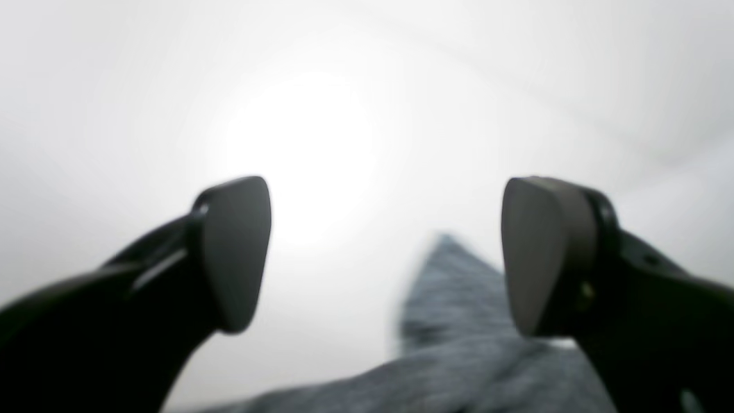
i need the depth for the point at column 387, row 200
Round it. Somewhere near 26 centimeters.
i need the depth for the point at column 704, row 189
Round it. Somewhere near 30 centimeters.
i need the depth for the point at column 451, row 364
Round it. Somewhere near 23 centimeters.
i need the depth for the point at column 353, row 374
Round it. Somewhere near 23 centimeters.
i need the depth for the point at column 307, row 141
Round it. Somewhere near 27 centimeters.
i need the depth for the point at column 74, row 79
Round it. Somewhere near 27 centimeters.
